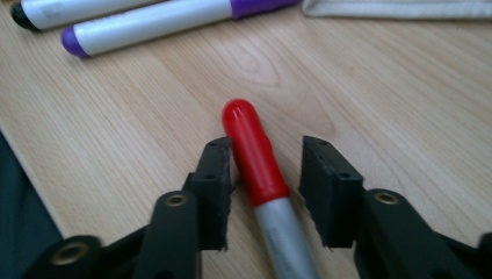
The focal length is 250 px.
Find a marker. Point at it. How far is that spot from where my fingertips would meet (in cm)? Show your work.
Where the fingertips would meet: at (265, 154), depth ≈ 11.2 cm
Marker: at (267, 188), depth ≈ 8.5 cm
Ahead = object depth − fingertip depth = 8.5 − 11.2 = -2.7 cm
Right of the fingertips ≈ -0.1 cm
Down from the fingertips ≈ 1.0 cm
Total distance = √(ahead² + right² + down²) = √((-2.7)² + (-0.1)² + 1.0²) = 2.9 cm
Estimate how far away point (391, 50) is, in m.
0.139
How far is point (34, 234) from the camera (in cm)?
10.9
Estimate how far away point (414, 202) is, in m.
0.110
